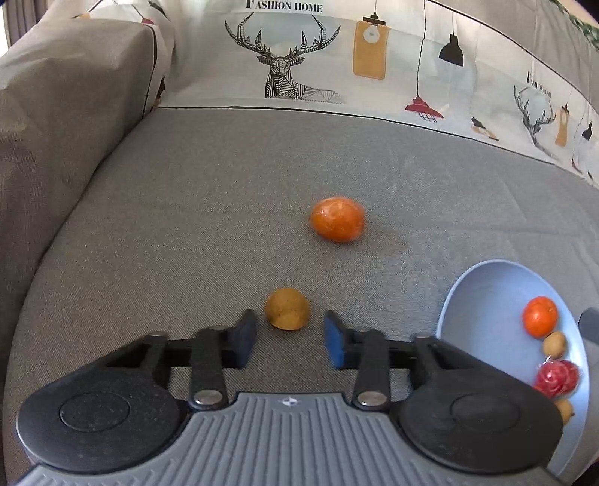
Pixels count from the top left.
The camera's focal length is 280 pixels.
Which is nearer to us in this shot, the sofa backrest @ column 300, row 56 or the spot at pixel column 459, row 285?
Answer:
spot at pixel column 459, row 285
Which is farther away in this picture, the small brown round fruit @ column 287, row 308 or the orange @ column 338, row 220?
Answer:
orange
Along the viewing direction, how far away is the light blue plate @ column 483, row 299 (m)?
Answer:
0.184
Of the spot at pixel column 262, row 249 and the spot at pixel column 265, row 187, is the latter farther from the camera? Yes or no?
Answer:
yes
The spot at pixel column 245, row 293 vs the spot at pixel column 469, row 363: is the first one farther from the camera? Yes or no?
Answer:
yes
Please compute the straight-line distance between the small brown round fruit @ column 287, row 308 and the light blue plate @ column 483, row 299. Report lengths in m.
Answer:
0.158
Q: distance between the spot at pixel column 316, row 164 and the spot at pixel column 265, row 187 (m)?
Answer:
0.066
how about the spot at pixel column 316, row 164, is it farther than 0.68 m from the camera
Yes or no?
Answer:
no
